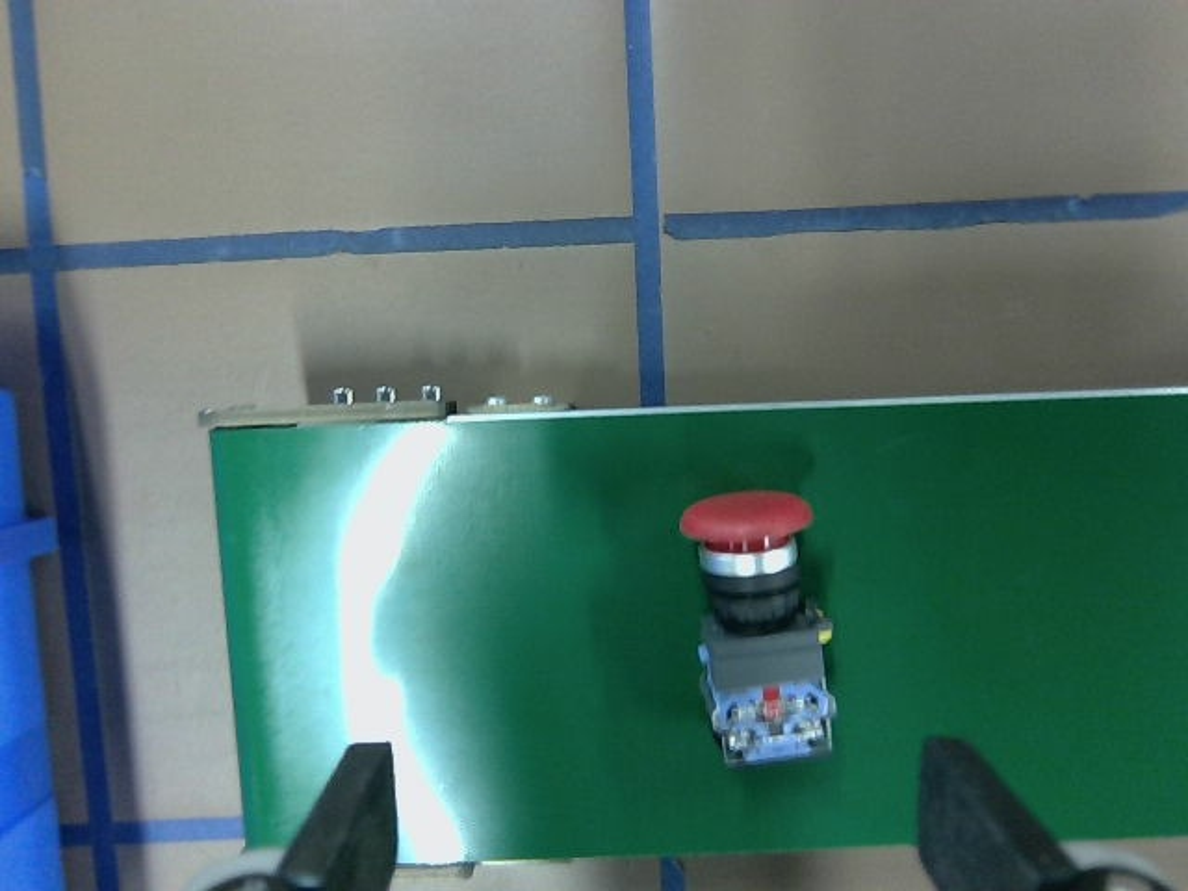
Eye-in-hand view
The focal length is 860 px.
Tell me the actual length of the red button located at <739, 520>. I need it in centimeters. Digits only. 4.0
